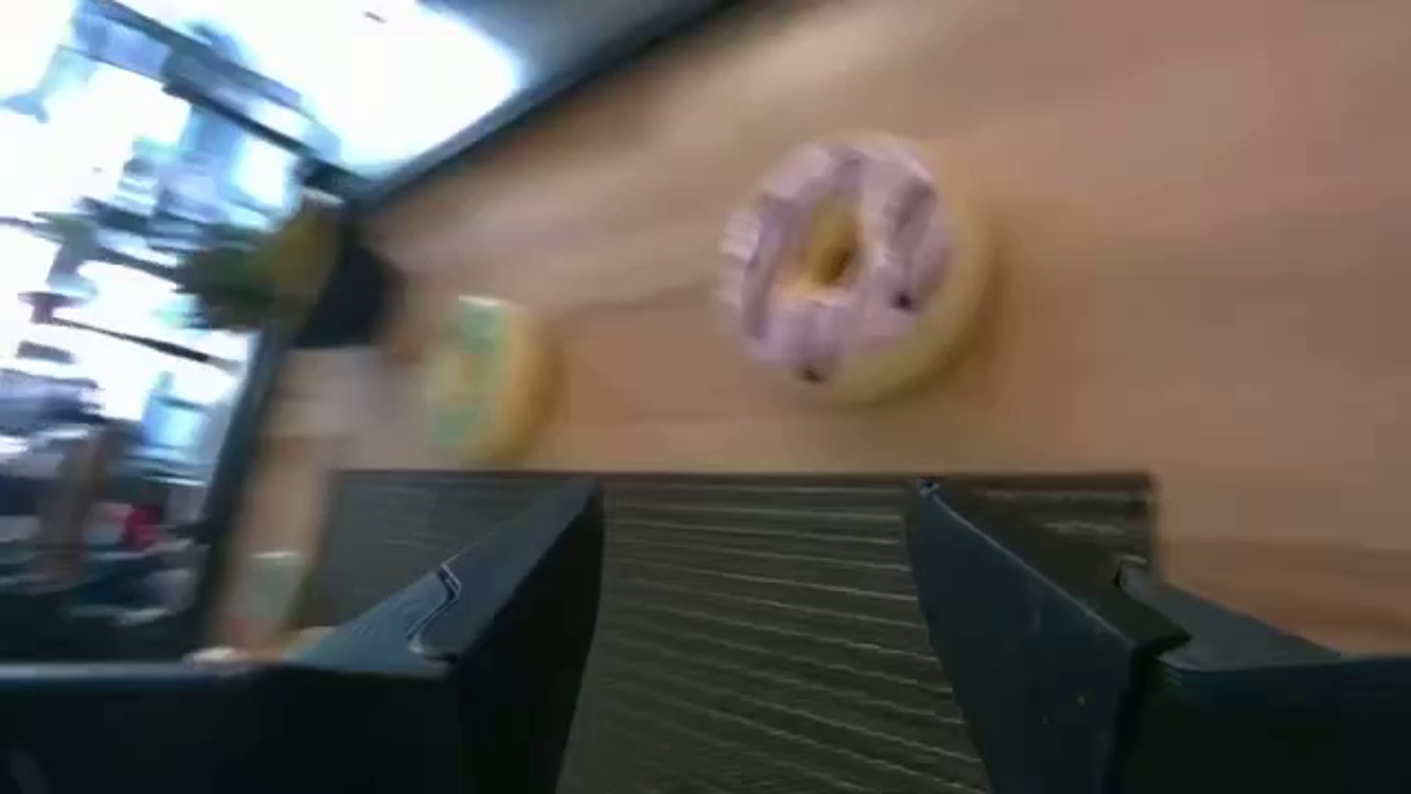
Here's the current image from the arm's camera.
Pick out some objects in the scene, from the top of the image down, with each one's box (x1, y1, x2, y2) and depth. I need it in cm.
- black plant pot: [293, 218, 403, 348]; 46.9 cm
- black ridged mat: [304, 472, 1151, 794]; 22.5 cm

